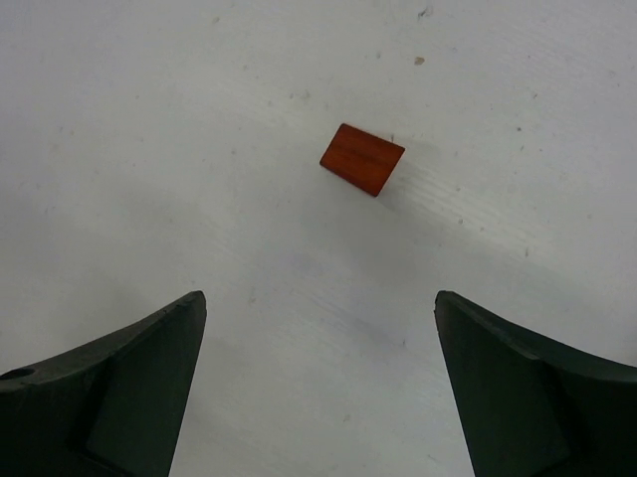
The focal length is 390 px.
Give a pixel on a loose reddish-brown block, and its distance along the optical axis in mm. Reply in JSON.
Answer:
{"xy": [362, 159], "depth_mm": 223}

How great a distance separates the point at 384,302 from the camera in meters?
0.245

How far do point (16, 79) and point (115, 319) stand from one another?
0.173m

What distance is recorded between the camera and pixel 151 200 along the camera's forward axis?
0.831ft

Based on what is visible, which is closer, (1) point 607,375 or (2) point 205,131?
(1) point 607,375

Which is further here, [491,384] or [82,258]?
[82,258]

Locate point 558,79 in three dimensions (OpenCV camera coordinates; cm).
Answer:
(12.5, -8.9, 20.8)

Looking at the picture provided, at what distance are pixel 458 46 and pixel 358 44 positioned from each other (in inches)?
2.16

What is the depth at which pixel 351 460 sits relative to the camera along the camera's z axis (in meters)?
0.260

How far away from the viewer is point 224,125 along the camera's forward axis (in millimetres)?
240

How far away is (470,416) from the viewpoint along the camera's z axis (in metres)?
0.116

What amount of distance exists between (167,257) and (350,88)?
158mm

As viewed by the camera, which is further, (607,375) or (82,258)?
(82,258)

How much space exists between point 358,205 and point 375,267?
1.58 inches

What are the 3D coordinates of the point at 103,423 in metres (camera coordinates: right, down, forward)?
(-0.046, 0.037, 0.080)

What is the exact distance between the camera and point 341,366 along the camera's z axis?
25.3 cm

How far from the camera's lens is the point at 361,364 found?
0.825 ft

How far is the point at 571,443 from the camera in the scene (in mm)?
69
